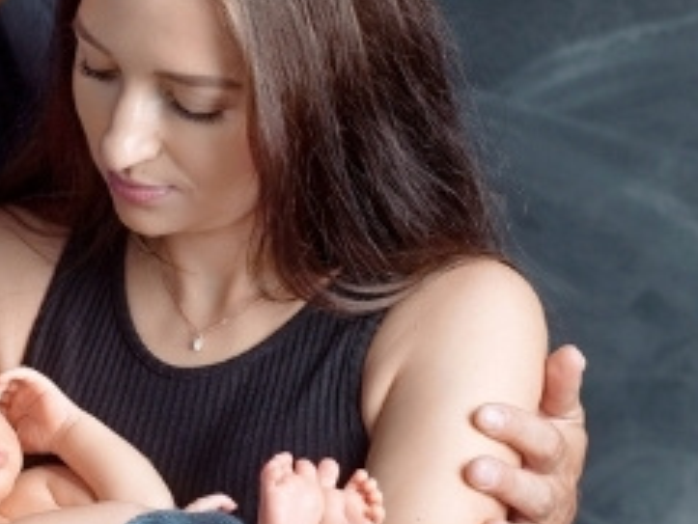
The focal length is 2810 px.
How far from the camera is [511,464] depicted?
2.83 metres

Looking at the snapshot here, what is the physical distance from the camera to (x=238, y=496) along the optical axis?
9.38 ft

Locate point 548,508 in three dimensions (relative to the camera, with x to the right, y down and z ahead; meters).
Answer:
(0.20, 0.25, 2.90)

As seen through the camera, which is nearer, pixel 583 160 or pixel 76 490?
pixel 76 490

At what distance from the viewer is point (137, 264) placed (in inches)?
120

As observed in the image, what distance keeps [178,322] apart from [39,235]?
0.67 feet

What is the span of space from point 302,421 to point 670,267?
140 cm

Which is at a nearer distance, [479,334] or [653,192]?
[479,334]

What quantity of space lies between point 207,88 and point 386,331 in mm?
322

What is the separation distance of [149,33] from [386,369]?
422 millimetres

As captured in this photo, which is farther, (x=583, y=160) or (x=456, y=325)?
(x=583, y=160)

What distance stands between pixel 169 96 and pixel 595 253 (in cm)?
148

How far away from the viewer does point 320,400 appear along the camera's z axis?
2867 mm

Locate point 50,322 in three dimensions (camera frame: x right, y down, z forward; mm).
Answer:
(-321, 66, 3017)

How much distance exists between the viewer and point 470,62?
13.7 feet

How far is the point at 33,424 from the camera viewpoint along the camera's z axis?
2880 millimetres

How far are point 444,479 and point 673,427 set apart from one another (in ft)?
4.92

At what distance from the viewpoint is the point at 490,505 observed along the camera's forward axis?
9.18 ft

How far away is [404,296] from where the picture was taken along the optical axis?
2910mm

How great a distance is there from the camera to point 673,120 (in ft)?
13.6

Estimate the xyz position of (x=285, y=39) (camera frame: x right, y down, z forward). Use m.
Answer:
(-0.06, -0.22, 2.80)
